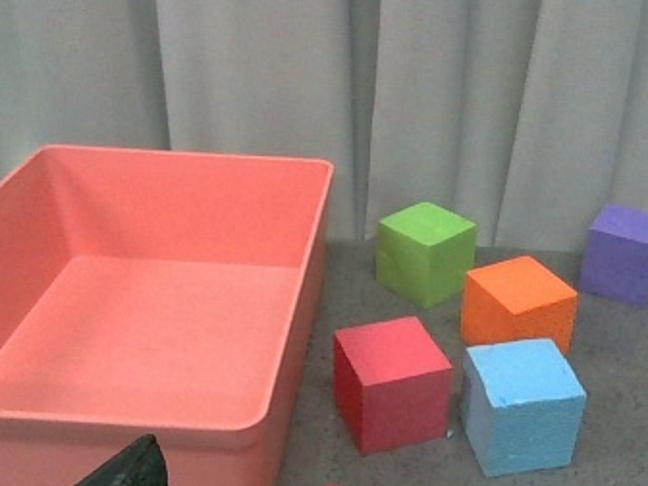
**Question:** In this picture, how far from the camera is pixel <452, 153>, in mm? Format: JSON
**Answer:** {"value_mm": 712}

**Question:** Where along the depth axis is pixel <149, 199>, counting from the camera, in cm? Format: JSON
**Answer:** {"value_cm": 68.8}

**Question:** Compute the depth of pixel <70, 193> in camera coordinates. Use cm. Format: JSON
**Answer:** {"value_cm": 69.4}

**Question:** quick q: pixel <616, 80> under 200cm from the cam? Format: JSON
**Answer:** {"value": true}

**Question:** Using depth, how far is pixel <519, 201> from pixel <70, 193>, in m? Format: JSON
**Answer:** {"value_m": 0.400}

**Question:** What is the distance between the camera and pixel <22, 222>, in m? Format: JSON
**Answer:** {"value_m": 0.633}

